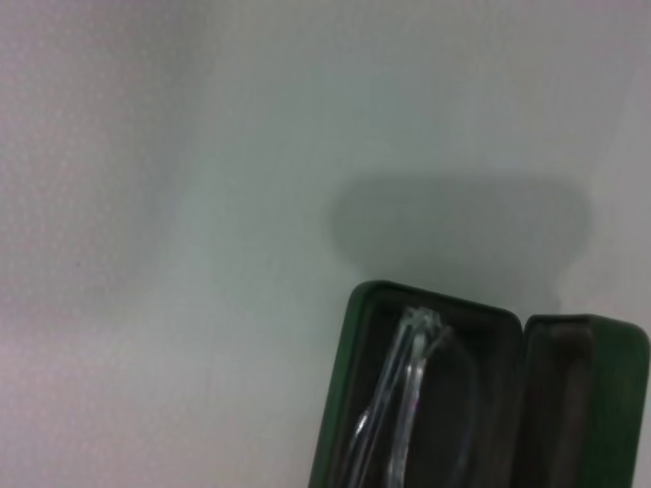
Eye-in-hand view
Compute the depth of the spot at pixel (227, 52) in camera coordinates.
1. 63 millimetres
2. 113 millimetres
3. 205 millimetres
3.
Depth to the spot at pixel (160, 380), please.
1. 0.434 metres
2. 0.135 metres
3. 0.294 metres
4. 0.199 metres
4.
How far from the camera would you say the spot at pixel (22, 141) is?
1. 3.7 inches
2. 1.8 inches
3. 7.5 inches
3.
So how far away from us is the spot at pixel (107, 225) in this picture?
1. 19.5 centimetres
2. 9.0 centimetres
1.
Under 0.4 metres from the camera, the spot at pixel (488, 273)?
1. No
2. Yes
2.
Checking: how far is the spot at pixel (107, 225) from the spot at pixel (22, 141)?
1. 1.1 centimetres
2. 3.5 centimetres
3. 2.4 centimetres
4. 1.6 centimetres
2.
